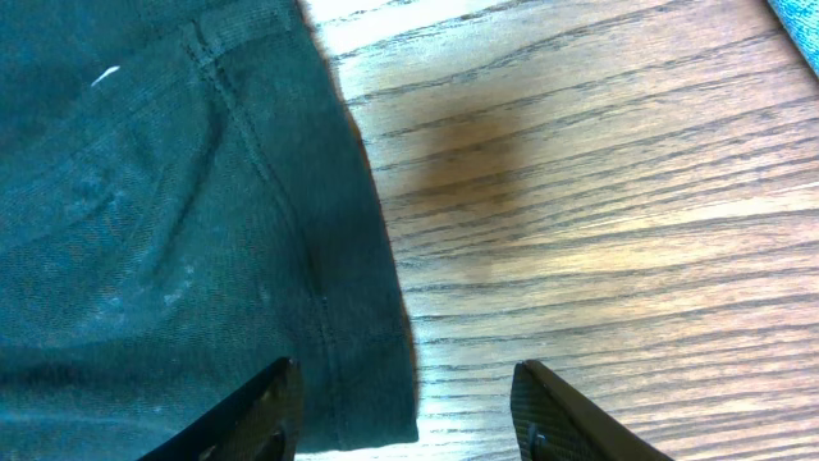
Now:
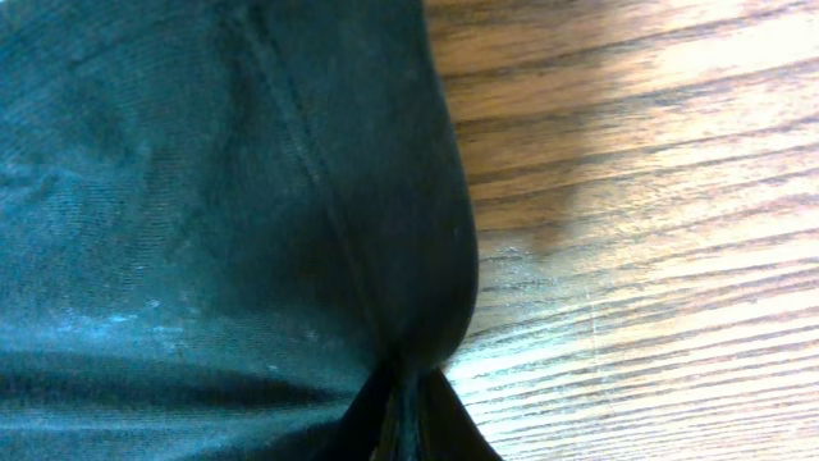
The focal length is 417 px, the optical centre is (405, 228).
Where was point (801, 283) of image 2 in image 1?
[675, 434]
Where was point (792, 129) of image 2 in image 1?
[651, 349]
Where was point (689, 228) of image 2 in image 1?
[602, 399]
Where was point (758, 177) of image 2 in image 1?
[638, 372]
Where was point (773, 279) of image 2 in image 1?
[658, 431]
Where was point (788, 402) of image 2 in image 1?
out of view
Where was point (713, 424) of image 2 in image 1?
out of view
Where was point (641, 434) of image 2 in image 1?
out of view
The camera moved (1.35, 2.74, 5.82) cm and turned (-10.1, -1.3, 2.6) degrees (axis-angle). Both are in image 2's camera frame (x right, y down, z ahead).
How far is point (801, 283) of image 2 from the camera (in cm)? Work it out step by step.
In image 1: (675, 434)
Lens distortion: small
With the camera's turn undone = (675, 434) rotated by (10.1, 1.3, -2.6) degrees = (678, 340)
Shift in x = 678 − 801 = -123 px
Pixels from centre = 678 − 405 = 273 px
Depth = (focal length × move right − pixels from centre × move ahead) ÷ shift = (417 × 1.35 − 273 × 5.82) ÷ (-123) = (562.95 − 1588.86) ÷ (-123) = -1025.91 ÷ (-123) = 8.3 cm
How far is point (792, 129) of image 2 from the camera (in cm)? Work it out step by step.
In image 1: (651, 349)
Lens distortion: small
With the camera's turn undone = (651, 349) rotated by (10.1, 1.3, -2.6) degrees = (659, 262)
Shift in x = 659 − 792 = -133 px
Pixels from centre = 659 − 405 = 254 px
Depth = (focal length × move right − pixels from centre × move ahead) ÷ shift = (417 × 1.35 − 254 × 5.82) ÷ (-133) = (562.95 − 1478.28) ÷ (-133) = -915.33 ÷ (-133) = 6.9 cm
